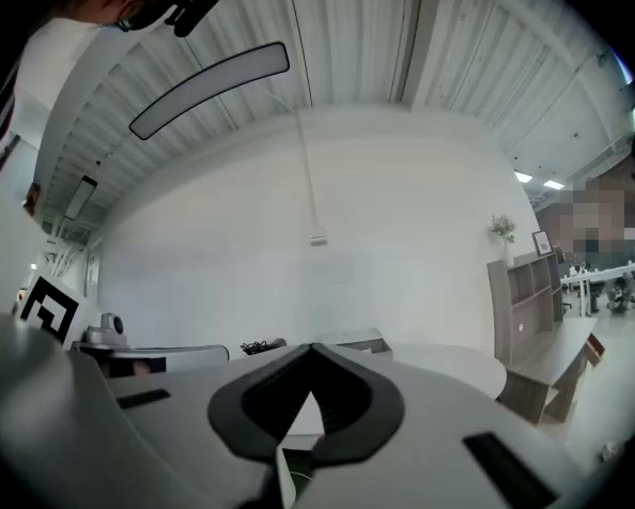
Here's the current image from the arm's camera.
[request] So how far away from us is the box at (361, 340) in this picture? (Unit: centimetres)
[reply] Around 57.7 cm.
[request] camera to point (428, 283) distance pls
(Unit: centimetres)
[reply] Around 74.2 cm.
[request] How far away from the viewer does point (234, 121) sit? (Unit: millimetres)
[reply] Around 1126 mm.
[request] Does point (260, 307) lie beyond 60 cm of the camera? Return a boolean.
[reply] True
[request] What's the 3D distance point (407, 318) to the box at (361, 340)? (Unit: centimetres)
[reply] Around 30.8 cm.
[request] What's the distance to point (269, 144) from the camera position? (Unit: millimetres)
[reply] Around 1073 mm.
